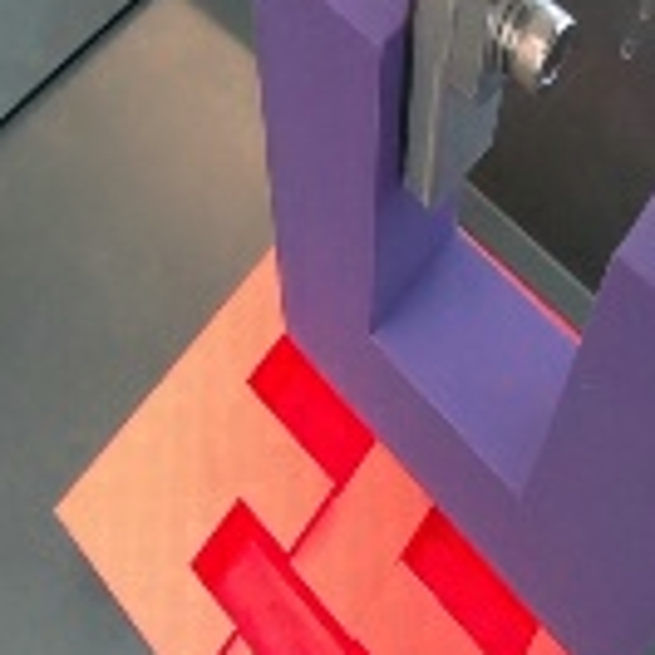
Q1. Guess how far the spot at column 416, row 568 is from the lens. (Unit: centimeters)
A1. 40.3 centimeters

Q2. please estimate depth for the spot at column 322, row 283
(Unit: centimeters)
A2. 17.9 centimeters

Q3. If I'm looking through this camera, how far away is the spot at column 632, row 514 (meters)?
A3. 0.132 meters

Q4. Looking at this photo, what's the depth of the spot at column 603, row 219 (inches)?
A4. 17.8 inches

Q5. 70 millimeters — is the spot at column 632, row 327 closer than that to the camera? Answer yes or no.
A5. No

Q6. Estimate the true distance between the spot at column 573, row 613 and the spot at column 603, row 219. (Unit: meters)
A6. 0.315 meters

